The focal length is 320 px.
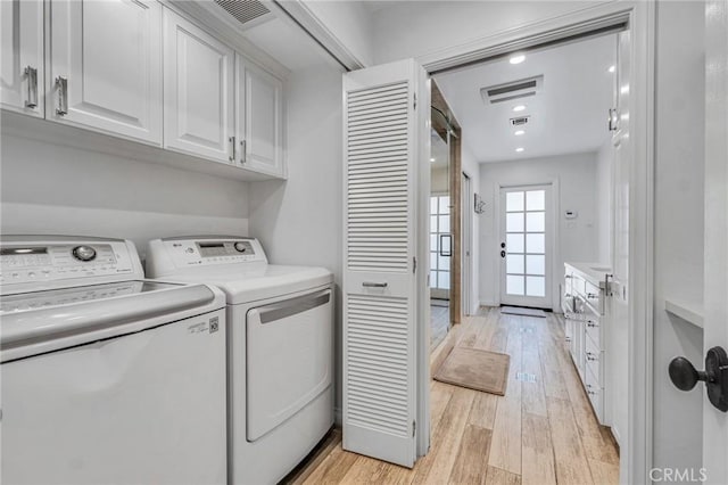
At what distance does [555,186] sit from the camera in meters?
5.08

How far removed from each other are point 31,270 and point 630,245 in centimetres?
228

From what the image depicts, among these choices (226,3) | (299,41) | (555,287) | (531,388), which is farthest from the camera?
(555,287)

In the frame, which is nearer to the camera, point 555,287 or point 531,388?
point 531,388

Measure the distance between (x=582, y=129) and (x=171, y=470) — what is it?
4839 millimetres

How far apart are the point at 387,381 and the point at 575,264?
2.50 m

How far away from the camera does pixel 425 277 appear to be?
5.76 ft

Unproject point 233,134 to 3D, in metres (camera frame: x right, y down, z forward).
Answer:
(-0.71, -0.59, 1.74)

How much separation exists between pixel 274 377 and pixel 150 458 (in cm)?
53

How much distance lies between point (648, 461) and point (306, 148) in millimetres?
2228

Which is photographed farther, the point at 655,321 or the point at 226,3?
the point at 226,3

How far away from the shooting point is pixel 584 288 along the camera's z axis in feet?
7.99

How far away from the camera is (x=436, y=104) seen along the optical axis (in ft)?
9.87

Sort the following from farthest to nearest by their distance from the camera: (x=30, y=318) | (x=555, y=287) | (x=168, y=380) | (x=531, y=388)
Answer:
(x=555, y=287), (x=531, y=388), (x=168, y=380), (x=30, y=318)

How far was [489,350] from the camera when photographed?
3.35 m

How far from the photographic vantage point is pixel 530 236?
530 centimetres

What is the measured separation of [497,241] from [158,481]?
5406 millimetres

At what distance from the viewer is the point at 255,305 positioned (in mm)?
1365

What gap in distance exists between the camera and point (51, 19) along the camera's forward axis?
1086 mm

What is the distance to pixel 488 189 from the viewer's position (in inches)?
217

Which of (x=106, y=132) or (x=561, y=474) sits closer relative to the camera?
(x=106, y=132)

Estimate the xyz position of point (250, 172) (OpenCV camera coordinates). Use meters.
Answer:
(-0.68, -0.42, 1.91)

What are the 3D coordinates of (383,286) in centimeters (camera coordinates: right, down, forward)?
(11, 23, 169)
